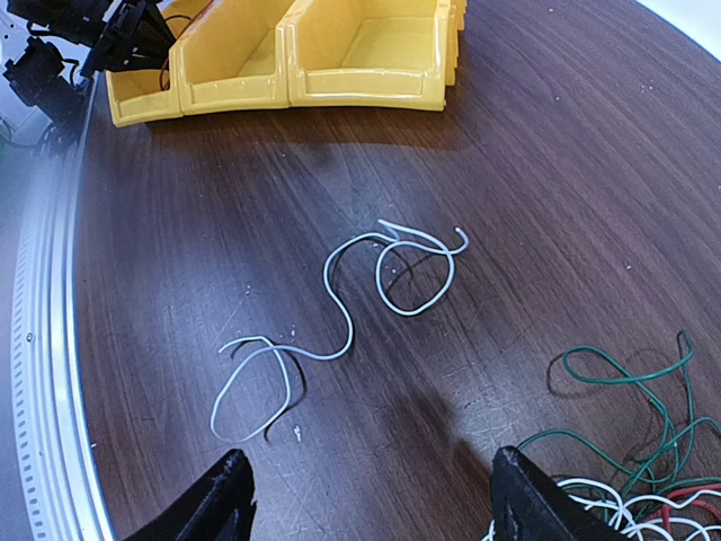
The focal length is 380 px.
Prompt: Quick check: fingertips to the yellow bin at (356,51), along the approach axis, how far? [meters]
Response: Something like 0.32 meters.

Prompt: Which horizontal and vertical shift centers the end effector on the yellow bin at (356,51)? [meters]
Response: Just 0.01 meters left and 0.15 meters up.

